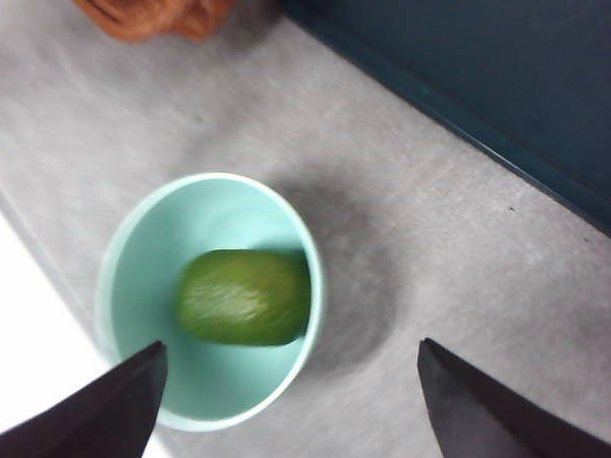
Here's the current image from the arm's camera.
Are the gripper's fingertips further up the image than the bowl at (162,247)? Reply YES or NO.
NO.
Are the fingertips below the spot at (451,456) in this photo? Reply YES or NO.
NO.
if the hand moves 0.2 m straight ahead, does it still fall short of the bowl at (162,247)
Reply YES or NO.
NO
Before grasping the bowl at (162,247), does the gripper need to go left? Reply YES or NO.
YES
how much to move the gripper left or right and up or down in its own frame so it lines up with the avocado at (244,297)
Move 24 mm left and 31 mm down.
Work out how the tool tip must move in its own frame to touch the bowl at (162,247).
Shift 72 mm left, 22 mm down and 134 mm forward.
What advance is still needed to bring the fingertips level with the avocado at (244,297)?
Around 92 mm to go.
